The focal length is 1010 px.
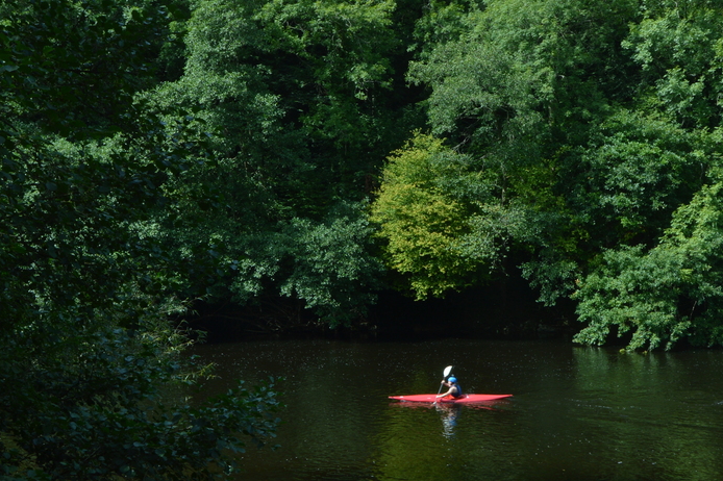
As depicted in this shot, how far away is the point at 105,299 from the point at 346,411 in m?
11.6

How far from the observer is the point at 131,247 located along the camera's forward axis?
612 centimetres

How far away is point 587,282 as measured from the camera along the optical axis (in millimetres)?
26095

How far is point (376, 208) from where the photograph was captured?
27130mm

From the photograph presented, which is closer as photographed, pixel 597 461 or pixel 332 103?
pixel 597 461

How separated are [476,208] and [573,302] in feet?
14.8

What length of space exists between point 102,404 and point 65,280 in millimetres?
1088

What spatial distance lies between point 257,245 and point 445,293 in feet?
18.8

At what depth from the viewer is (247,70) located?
2644 cm

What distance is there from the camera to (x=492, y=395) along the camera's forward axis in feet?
60.9

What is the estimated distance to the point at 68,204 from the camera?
5.78m

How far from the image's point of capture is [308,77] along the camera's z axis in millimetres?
29028

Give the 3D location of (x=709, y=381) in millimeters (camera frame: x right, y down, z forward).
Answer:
(7020, 2850, 19841)

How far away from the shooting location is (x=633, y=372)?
21.4 meters

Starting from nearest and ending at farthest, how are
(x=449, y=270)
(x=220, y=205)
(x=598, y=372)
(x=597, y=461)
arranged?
1. (x=220, y=205)
2. (x=597, y=461)
3. (x=598, y=372)
4. (x=449, y=270)

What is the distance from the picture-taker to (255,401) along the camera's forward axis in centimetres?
673

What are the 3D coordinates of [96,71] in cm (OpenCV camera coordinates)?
(-156, -100, 611)

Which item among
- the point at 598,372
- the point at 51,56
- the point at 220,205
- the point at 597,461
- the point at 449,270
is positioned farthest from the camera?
the point at 449,270

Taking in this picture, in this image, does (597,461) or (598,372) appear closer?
(597,461)

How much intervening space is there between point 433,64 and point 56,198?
21.0 metres

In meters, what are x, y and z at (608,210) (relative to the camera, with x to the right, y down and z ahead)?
(6.66, -0.80, 26.69)

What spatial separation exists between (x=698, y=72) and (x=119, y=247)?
2322cm
